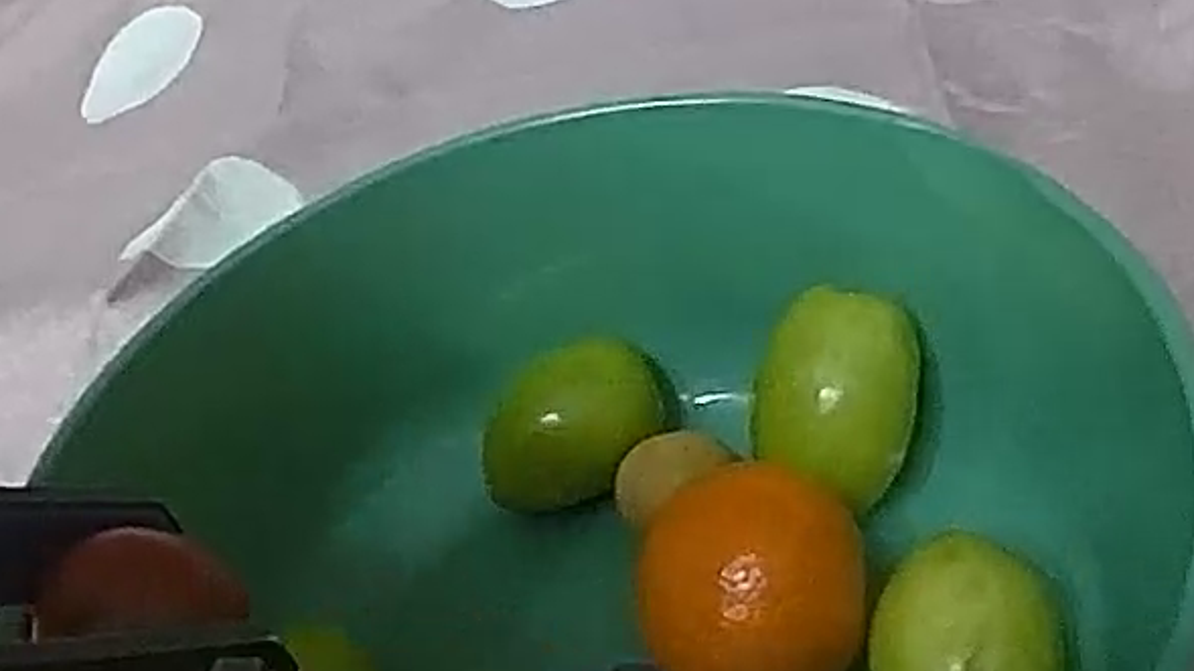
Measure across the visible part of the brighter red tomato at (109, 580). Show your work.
Physical span ≈ 2.7 cm
Opposite edges: (42, 587), (229, 570)
Apparent span = √((229 − 42)² + (587 − 570)²) = 188 px
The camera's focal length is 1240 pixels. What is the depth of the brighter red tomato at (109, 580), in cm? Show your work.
Distance from the camera = focal length × physical span / apparent span = 1240 × 2.7 / 188 = 17.8 cm
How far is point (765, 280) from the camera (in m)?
0.265
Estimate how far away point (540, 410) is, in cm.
27.5
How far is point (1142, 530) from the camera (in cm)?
17.3
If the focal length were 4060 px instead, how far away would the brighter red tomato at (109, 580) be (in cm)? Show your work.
Distance from the camera = focal length × physical span / apparent span = 4060 × 2.7 / 188 = 58.3 cm
